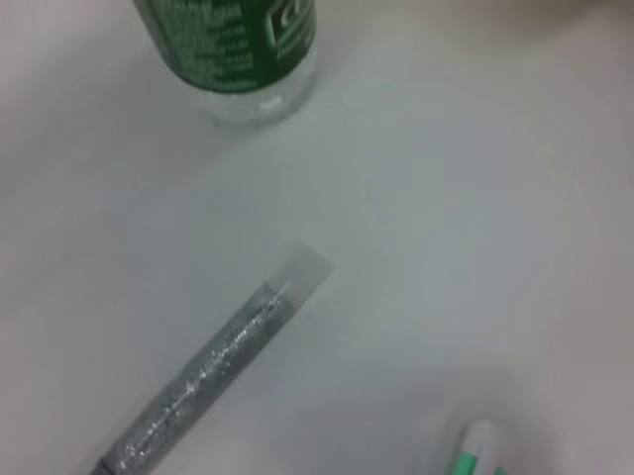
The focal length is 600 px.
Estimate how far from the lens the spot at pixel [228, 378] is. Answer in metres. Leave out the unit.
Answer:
0.207
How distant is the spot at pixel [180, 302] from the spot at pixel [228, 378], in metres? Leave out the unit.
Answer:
0.033
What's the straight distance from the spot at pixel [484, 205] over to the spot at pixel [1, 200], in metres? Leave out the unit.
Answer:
0.184
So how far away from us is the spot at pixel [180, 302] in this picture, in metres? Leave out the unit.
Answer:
0.217
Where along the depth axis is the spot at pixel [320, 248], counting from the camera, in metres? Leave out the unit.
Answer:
0.221
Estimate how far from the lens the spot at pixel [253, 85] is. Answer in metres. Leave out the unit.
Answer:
0.206
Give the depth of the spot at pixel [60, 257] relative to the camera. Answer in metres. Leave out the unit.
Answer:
0.224
